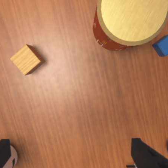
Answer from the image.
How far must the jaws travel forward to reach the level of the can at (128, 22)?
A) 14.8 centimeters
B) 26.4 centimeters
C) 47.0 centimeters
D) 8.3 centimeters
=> D
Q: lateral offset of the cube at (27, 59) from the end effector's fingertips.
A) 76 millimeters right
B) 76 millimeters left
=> B
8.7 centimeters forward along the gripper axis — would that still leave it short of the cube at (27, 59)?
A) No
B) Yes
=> B
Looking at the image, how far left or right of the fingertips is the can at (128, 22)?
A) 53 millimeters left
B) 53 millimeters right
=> B
